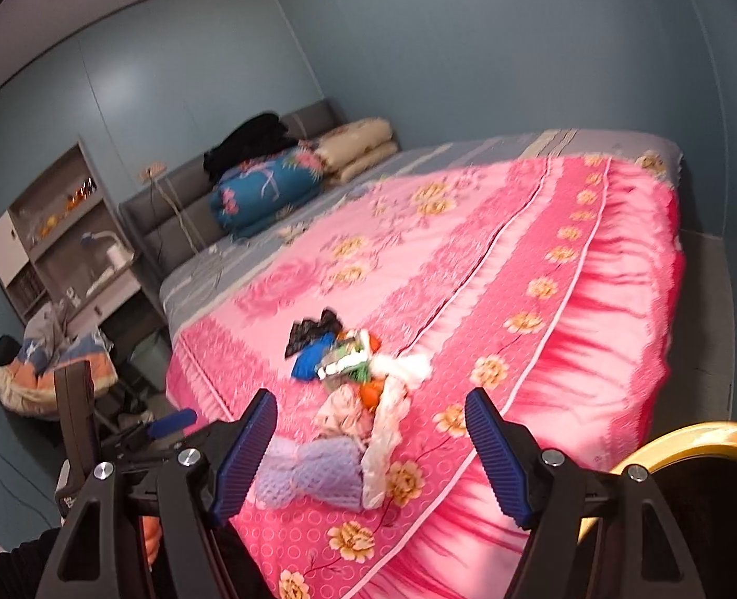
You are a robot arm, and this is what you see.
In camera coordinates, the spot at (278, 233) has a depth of 1.21 m.
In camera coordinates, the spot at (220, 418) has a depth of 0.49 m.
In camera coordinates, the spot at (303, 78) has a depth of 2.21 m.
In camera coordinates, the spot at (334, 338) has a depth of 0.55 m.
